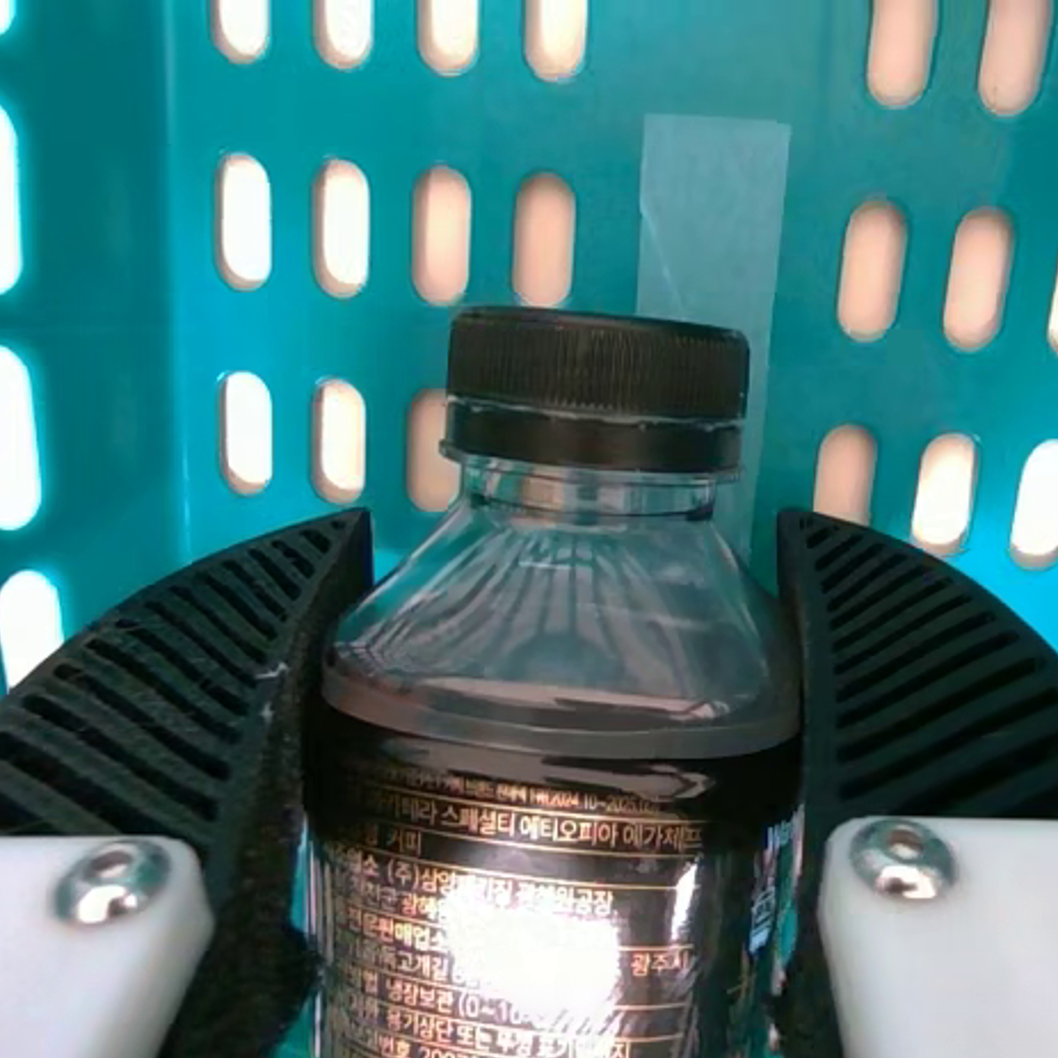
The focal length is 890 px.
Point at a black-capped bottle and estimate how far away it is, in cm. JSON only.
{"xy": [551, 752], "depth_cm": 8.9}
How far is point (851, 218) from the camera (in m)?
0.153
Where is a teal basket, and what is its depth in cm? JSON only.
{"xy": [1034, 263], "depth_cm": 15.3}
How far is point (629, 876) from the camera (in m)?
0.090
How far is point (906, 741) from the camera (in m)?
0.086
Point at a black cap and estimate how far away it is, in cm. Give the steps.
Location: (581, 389)
Edge pixels: (449, 378), (743, 404)
Span in pixels = √((743 − 449)² + (404 − 378)²) = 295 px
Actual span ≈ 3.7 cm
Depth = focal length × actual span / span in pixels = 890 × 3.7 / 295 = 11.2 cm
